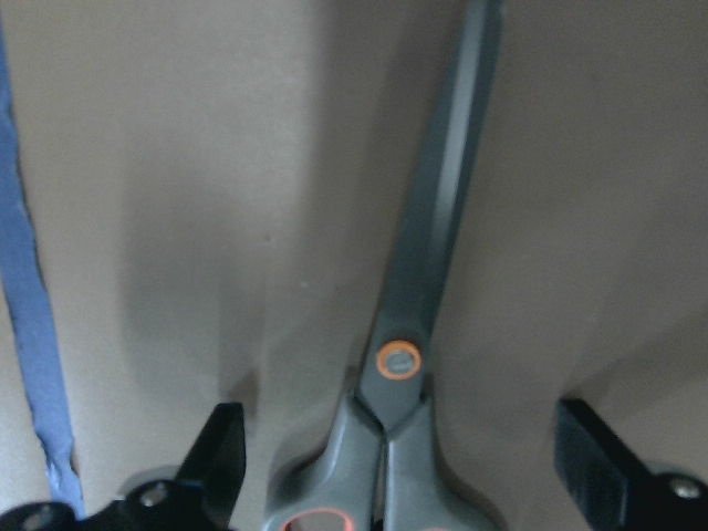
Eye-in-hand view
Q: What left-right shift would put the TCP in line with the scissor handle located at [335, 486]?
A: That's 18 millimeters to the left.
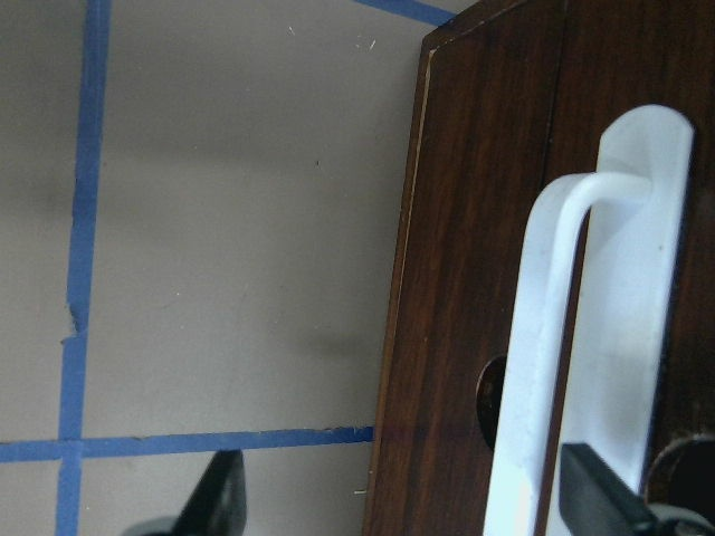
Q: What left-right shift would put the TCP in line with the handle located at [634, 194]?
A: That's 64 millimeters to the right.
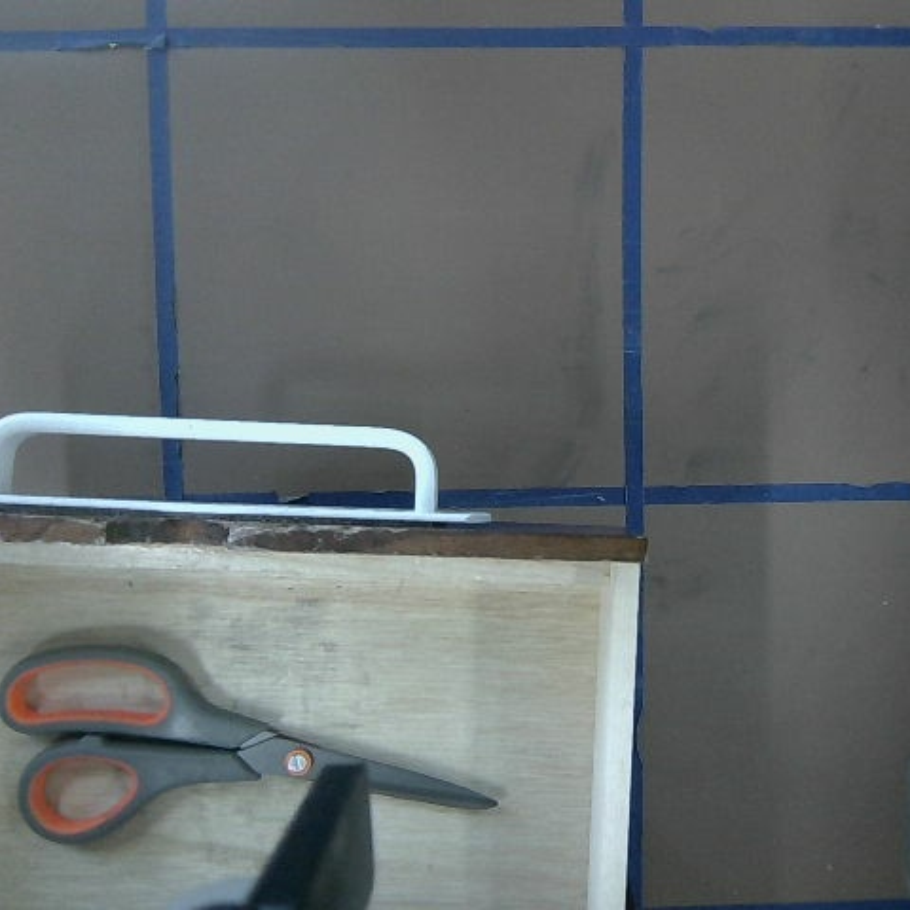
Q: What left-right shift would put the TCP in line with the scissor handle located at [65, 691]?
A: That's 211 millimeters to the left.
